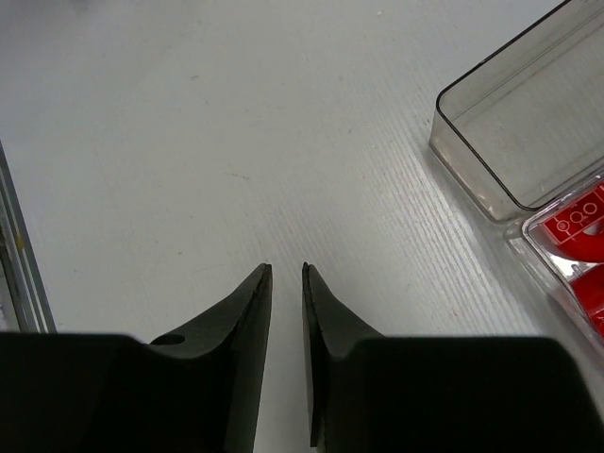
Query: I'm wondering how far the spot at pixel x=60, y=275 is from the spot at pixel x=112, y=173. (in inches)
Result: 3.9 inches.
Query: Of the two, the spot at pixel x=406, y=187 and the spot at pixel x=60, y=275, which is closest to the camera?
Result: The spot at pixel x=406, y=187.
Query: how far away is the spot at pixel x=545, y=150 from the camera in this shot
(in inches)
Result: 9.1 inches.
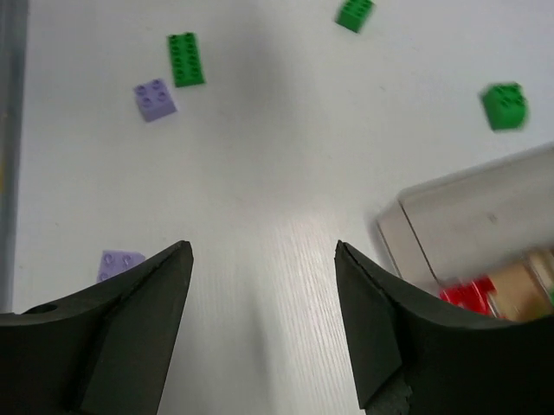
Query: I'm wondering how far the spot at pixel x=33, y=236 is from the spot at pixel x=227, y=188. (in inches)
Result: 7.2 inches.
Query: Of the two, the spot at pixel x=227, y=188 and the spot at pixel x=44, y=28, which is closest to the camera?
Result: The spot at pixel x=227, y=188.
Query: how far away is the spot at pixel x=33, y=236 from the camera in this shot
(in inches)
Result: 12.1 inches.
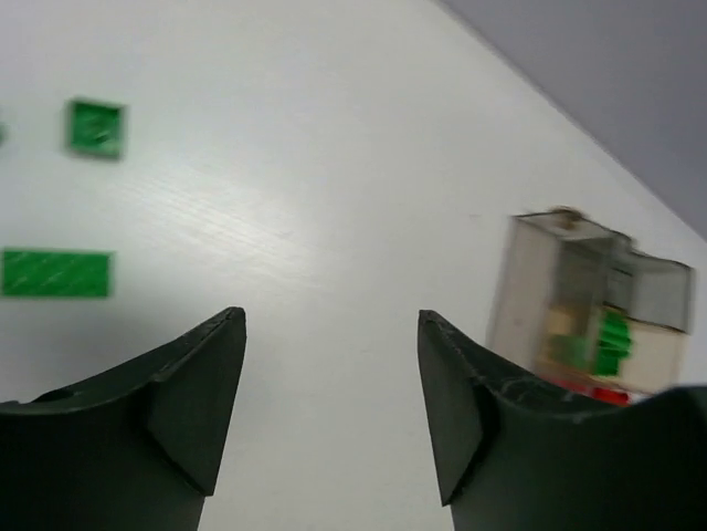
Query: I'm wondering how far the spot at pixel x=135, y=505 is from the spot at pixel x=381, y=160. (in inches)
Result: 13.4 inches.
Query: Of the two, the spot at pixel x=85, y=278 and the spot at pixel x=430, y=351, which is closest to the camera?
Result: The spot at pixel x=430, y=351.
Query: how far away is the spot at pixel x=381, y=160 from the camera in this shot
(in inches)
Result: 15.0 inches.
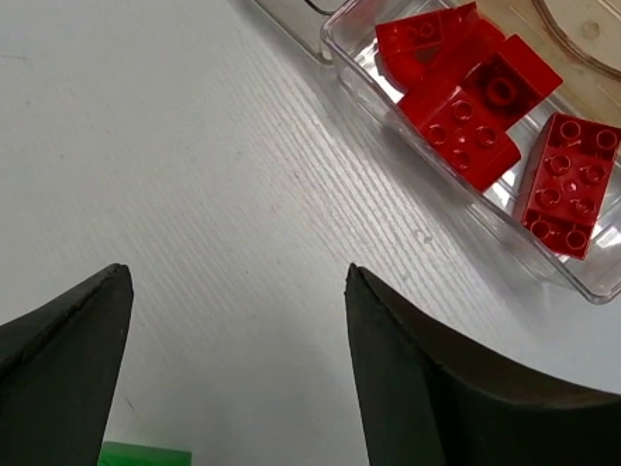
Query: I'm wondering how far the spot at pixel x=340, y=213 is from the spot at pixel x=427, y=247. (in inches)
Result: 1.9 inches.
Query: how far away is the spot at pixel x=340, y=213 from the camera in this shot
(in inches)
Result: 11.5 inches.
